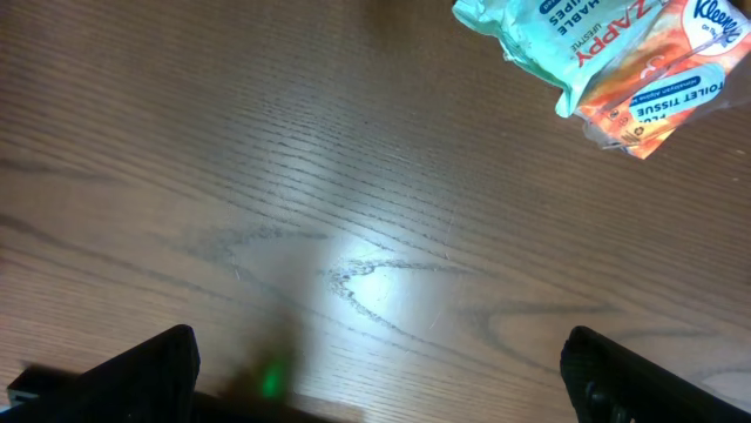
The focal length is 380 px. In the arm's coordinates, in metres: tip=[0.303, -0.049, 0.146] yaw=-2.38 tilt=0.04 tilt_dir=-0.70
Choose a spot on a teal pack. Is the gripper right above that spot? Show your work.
Teal pack: pixel (561, 35)
Where the gripper would land: (380, 163)
Gap right in the image ≈ 0.082 m
Gap up in the image ≈ 0.073 m
Image right, in the arm's axes = (cos(yaw), sin(yaw)) = (cos(-2.38), sin(-2.38)) = (-0.724, -0.690)
Image up, in the arm's axes = (-sin(yaw), cos(yaw)) = (0.690, -0.724)
Move = gap right × image right + gap up × image up = 0.082 × (-0.724, -0.690) + 0.073 × (0.690, -0.724) = (-0.009, -0.109) m
New position = tip + move = (0.303, -0.049) + (-0.009, -0.109) = (0.294, -0.158) m
Distance to move = √((-0.009)² + (-0.109)²) = 0.109 m
Lined up (within 0.02 m)? 0.109 ≥ 0.02, so no
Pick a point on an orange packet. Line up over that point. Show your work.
Orange packet: pixel (642, 100)
Where the gripper would land: (380, 163)
Gap right in the image ≈ 0.132 m
Gap up in the image ≈ 0.044 m
Image right, in the arm's axes = (cos(yaw), sin(yaw)) = (cos(-2.38), sin(-2.38)) = (-0.724, -0.690)
Image up, in the arm's axes = (-sin(yaw), cos(yaw)) = (0.690, -0.724)
Move = gap right × image right + gap up × image up = 0.132 × (-0.724, -0.690) + 0.044 × (0.690, -0.724) = (-0.065, -0.123) m
New position = tip + move = (0.303, -0.049) + (-0.065, -0.123) = (0.238, -0.172) m
Distance to move = √((-0.065)² + (-0.123)²) = 0.139 m
Lined up before moving (within 0.02 m)? 0.139 ≥ 0.02, so no
